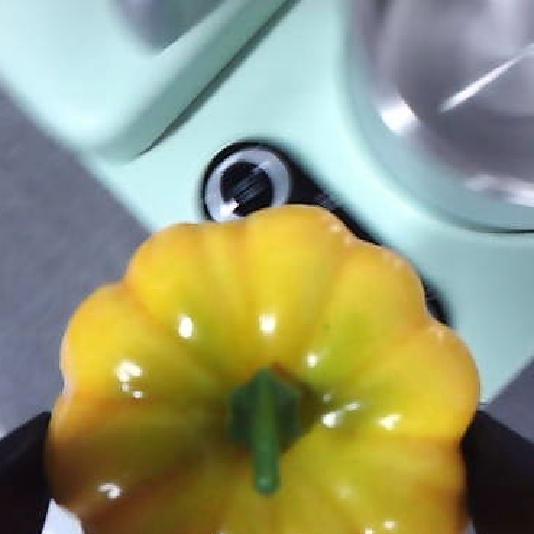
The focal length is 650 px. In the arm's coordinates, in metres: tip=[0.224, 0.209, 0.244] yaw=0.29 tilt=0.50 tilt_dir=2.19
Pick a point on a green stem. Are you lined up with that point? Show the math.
Green stem: at (267, 427)
Where the gripper would land: (261, 432)
Gap right in the image ≈ 0.004 m
Gap up in the image ≈ 0.004 m
Image right, in the arm's axes = (cos(yaw), sin(yaw)) = (cos(0.29), sin(0.29)) = (0.958, 0.286)
Image up, in the arm's axes = (-sin(yaw), cos(yaw)) = (-0.286, 0.958)
Move = gap right · image right + gap up · image up = 0.004 · (0.958, 0.286) + 0.004 · (-0.286, 0.958) = (0.003, 0.005) m
New position = tip + move = (0.224, 0.209) + (0.003, 0.005) = (0.227, 0.214) m
Length of the move = √(0.003² + 0.005²) = 0.006 m
Lined up (within 0.02 m)? 0.006 < 0.02, so yes
